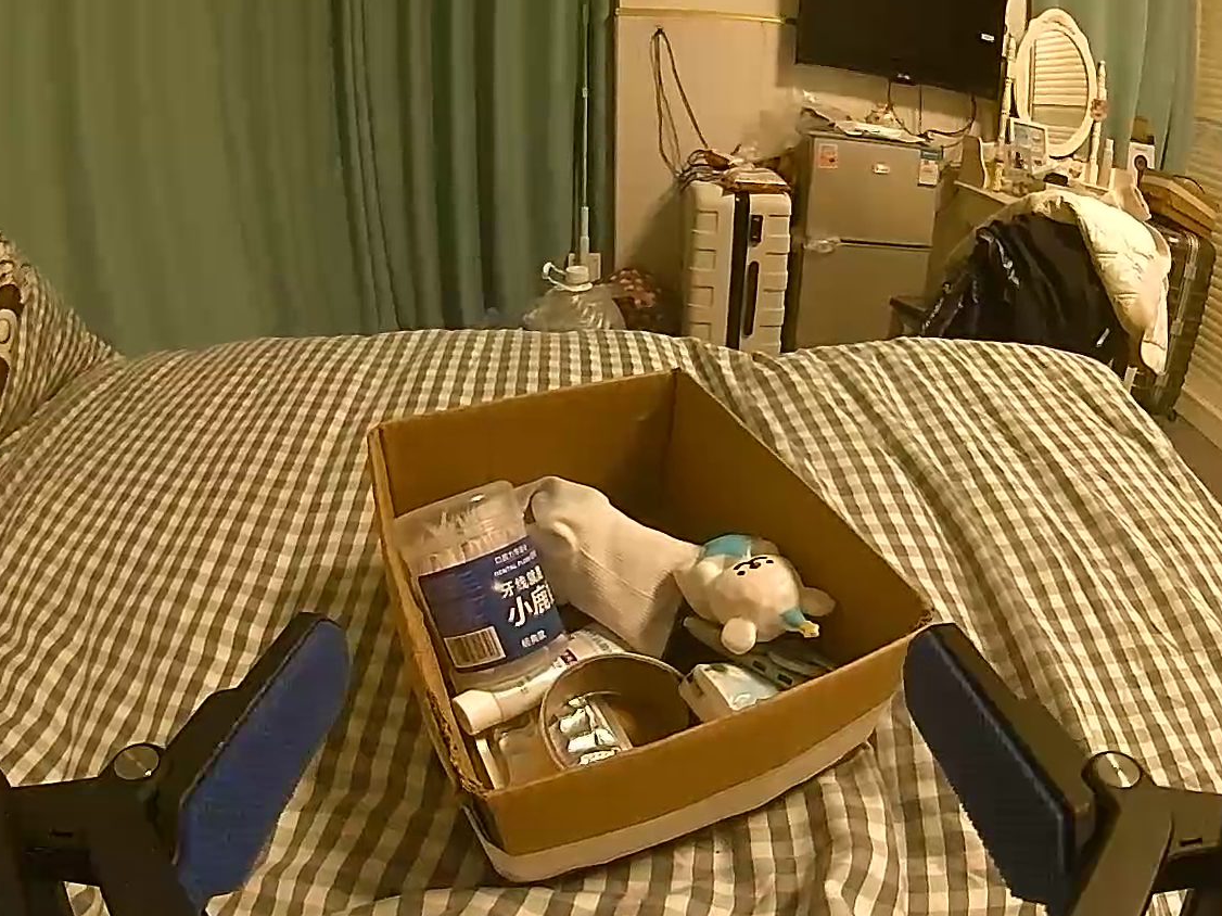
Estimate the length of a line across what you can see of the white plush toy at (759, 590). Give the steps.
True size ≈ 5.4 cm
Edge pixels: (709, 644), (787, 560)
Apparent size = √((787 − 709)² + (644 − 560)²) = 115 px
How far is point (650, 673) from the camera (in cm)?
30.1
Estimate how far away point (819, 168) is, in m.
1.653
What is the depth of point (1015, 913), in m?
0.193
